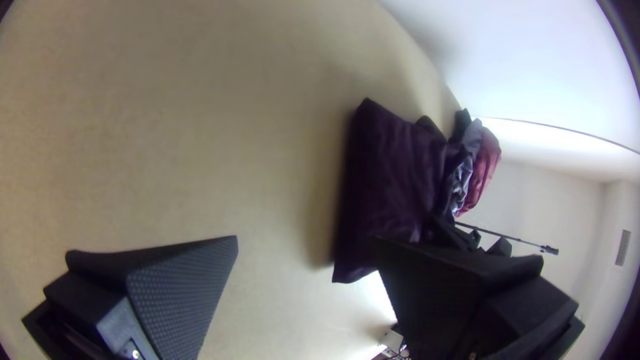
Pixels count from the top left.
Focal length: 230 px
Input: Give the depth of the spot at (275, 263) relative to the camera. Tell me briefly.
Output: I'd say 22.8 centimetres.
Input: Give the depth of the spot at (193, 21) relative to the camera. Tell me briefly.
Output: I'd say 13.4 centimetres.
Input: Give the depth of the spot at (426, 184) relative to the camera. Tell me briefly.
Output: I'd say 30.9 centimetres.
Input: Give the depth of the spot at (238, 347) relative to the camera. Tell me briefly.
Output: I'd say 21.5 centimetres.
